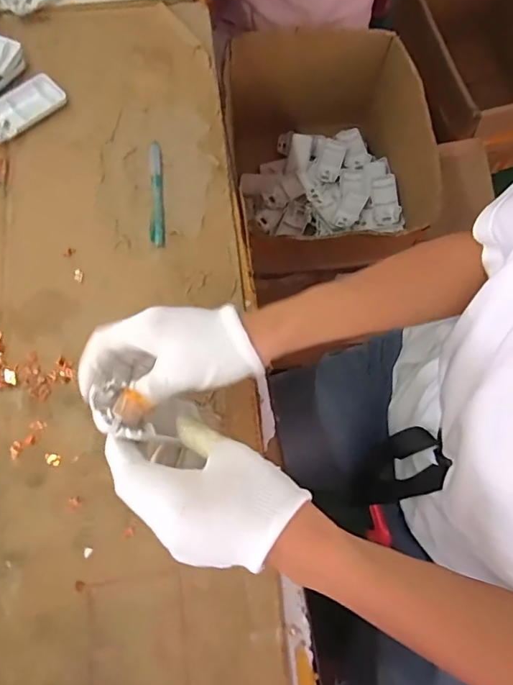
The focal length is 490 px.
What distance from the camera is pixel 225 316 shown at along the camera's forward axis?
0.370 m

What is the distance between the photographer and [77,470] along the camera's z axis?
1.534 ft

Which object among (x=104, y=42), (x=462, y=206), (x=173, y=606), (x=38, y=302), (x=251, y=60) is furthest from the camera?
(x=462, y=206)

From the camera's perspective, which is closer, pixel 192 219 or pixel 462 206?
pixel 192 219

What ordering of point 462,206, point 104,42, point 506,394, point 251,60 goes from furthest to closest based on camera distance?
point 462,206 > point 251,60 > point 104,42 > point 506,394

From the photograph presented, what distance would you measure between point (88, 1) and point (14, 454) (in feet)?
1.691

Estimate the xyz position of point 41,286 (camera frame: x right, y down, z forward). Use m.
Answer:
(-0.208, -0.057, 0.499)

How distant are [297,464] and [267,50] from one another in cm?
64.4

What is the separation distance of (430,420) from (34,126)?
520mm

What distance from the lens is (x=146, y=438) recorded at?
0.359m

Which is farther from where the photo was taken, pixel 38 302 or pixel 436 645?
pixel 38 302

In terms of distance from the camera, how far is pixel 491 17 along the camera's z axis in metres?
1.079

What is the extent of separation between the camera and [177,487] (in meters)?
0.329

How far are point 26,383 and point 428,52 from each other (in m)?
0.975

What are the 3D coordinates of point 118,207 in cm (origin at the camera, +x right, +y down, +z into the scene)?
(-14.4, -14.3, 52.3)

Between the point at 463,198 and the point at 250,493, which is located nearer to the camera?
the point at 250,493

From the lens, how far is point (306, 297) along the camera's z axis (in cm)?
38.7

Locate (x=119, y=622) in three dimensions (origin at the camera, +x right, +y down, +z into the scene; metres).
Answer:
(-0.110, 0.228, 0.435)

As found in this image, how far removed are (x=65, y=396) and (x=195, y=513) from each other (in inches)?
8.46

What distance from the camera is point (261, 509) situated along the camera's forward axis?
324 mm

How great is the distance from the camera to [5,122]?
541 millimetres

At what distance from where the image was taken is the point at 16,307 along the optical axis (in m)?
0.495

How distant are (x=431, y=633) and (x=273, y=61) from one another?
81.0cm
